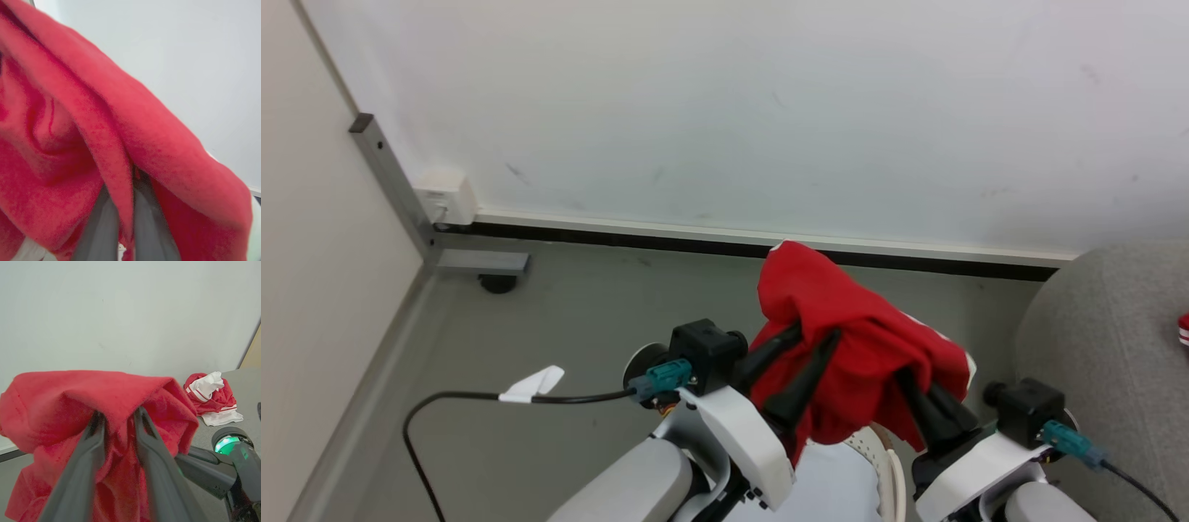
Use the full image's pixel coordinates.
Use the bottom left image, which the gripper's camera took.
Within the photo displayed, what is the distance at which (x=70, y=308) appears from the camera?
23.24 inches

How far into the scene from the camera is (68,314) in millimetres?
593

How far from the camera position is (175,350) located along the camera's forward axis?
103.9 centimetres

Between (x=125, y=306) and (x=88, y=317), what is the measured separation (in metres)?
0.162

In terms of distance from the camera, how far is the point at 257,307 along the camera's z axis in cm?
138.6

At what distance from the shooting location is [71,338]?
63.6 centimetres

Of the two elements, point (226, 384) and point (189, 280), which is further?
point (189, 280)

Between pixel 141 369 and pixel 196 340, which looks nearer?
pixel 141 369

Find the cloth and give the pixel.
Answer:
(84,392)

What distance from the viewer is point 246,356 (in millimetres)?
1543

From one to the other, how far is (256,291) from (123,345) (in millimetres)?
1086

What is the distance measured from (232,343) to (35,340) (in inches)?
53.25

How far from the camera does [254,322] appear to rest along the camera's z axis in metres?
1.485

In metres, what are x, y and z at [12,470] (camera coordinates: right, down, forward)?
(-0.452, 0.301, 0.664)

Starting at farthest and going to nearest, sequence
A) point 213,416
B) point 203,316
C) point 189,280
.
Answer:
1. point 203,316
2. point 189,280
3. point 213,416

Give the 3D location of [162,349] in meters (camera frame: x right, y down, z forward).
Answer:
(0.163, -0.214, 0.968)

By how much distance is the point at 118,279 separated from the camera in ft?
2.126

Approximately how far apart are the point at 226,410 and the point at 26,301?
65.5 centimetres
